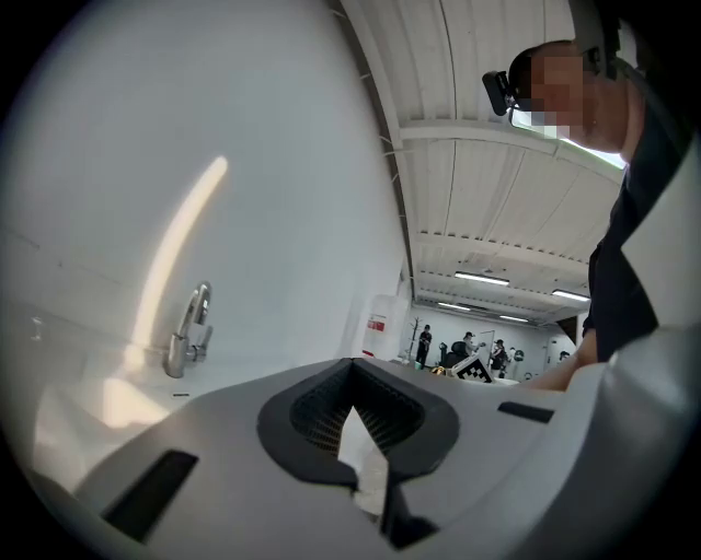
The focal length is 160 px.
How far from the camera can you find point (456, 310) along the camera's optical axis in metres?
5.508

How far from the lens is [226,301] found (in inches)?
17.87

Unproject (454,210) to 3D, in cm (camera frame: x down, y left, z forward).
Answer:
(-102.6, -155.4, 215.6)

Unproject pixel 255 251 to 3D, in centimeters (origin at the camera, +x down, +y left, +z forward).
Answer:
(-9.6, 33.2, 53.0)

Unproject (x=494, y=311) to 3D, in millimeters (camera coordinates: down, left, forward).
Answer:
(1242, -5443, 5056)

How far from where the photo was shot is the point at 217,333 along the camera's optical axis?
0.431m

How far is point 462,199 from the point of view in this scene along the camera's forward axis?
190.5 cm

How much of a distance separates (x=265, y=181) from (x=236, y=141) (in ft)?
0.555

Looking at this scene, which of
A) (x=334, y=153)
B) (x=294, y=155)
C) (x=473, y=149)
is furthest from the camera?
(x=473, y=149)

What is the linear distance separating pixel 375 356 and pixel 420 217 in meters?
2.410

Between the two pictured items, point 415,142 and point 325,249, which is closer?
point 325,249

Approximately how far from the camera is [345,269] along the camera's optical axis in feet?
3.736

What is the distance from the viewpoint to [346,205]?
1029 millimetres

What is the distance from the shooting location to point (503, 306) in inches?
186.24

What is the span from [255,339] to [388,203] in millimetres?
1879

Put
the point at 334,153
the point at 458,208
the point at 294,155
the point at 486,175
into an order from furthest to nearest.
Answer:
1. the point at 458,208
2. the point at 486,175
3. the point at 334,153
4. the point at 294,155

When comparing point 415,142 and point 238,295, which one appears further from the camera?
point 415,142

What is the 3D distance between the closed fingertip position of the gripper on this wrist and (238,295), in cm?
54.2

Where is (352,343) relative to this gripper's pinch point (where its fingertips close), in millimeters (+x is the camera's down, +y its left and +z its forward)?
(550, -6, 1350)

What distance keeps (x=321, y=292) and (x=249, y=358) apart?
19.65 inches

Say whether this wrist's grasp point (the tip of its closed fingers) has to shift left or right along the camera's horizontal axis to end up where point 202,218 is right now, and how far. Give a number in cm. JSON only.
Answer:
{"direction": "left", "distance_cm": 41.7}

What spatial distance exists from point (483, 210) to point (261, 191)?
2.707m

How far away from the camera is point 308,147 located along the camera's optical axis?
25.03 inches

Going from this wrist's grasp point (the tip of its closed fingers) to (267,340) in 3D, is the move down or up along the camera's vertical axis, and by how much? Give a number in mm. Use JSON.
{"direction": "down", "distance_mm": 206}

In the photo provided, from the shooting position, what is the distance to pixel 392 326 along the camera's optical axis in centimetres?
107.7

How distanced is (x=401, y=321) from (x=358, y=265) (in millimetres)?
546
